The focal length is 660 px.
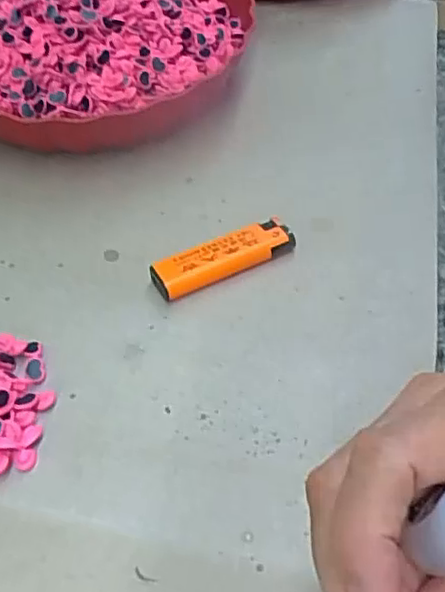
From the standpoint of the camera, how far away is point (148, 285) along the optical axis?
0.36 meters

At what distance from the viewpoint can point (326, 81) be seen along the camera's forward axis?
493 millimetres

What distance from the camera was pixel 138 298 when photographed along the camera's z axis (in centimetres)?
35.7

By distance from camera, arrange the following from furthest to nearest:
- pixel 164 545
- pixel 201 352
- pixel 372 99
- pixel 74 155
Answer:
pixel 372 99, pixel 74 155, pixel 201 352, pixel 164 545

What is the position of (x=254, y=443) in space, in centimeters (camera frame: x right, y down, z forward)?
(1.4, 6.6, 30.0)

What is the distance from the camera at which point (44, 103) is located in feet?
1.33

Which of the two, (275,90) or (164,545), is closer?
(164,545)

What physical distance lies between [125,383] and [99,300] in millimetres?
58

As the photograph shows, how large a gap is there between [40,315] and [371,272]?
0.18 meters

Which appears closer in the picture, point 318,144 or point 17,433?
point 17,433

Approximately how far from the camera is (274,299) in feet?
1.15

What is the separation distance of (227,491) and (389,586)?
12.3 centimetres

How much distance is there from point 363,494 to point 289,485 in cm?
11.5

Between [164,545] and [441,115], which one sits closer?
[164,545]

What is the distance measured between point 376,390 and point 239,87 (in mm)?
266

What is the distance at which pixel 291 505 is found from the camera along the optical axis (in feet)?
0.91

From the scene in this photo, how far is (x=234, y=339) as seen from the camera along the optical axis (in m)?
0.34

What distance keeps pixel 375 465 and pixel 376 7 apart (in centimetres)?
48.0

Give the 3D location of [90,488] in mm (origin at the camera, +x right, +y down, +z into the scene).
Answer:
(-56, 81, 284)

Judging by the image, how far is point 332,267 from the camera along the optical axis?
1.208 ft

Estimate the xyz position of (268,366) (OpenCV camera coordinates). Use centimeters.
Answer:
(2.2, 3.4, 32.6)

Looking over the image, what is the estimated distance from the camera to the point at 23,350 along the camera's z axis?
32.8cm

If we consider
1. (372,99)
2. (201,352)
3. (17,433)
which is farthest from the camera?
(372,99)
